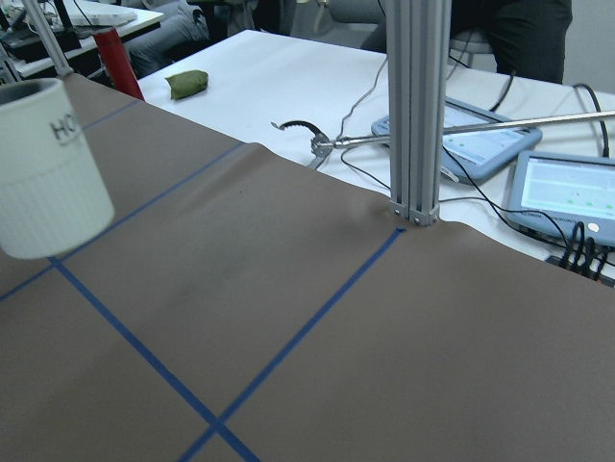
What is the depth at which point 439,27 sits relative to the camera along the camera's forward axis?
0.45 metres

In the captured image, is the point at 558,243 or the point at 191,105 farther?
the point at 191,105

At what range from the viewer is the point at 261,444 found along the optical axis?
437mm

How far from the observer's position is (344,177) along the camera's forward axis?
3.021 feet

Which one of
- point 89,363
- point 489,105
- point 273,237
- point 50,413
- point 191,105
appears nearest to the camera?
point 50,413

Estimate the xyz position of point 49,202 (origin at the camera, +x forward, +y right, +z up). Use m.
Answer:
(0.298, -0.174, 0.018)

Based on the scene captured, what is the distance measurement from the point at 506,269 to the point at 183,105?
41.15 inches

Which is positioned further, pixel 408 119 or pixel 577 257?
pixel 577 257

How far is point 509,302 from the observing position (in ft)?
1.70

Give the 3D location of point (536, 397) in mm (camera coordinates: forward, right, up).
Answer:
(433, 224, -164)

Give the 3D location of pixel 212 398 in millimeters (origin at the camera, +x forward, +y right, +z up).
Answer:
(480, -103, -184)

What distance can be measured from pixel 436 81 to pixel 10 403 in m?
0.61

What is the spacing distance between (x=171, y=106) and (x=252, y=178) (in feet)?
2.14

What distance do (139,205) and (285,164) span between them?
10.46 inches

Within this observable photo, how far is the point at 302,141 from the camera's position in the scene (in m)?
1.04

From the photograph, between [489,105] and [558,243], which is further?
[489,105]

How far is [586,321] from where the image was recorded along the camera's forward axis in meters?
0.48

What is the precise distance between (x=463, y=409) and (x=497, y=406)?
0.03 m

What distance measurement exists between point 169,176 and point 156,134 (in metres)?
0.18

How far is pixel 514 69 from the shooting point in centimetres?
128.7

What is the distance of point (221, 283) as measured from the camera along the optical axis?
608 millimetres

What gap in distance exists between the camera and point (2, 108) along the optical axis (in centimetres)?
26.1

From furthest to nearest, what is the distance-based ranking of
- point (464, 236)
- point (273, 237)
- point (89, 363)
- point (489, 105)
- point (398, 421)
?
point (489, 105)
point (273, 237)
point (464, 236)
point (89, 363)
point (398, 421)
